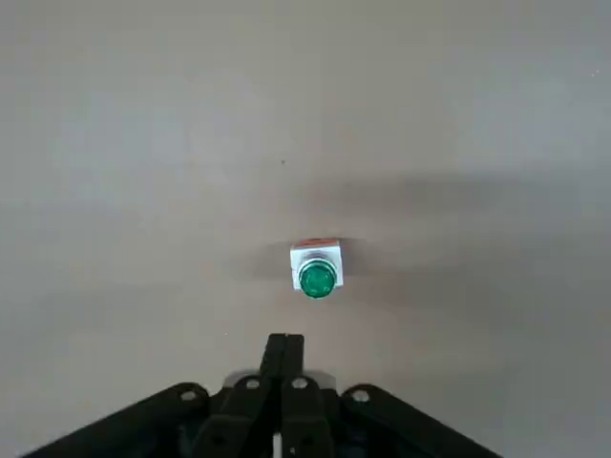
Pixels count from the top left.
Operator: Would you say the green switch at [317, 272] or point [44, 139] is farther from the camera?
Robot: point [44, 139]
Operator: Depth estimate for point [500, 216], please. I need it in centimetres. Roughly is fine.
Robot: 30 cm
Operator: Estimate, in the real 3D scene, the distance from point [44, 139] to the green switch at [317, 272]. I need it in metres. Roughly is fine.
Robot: 0.24 m
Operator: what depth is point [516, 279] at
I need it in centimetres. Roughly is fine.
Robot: 31 cm
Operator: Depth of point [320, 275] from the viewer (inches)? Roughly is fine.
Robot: 9 in
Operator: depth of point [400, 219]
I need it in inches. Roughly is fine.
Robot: 12 in
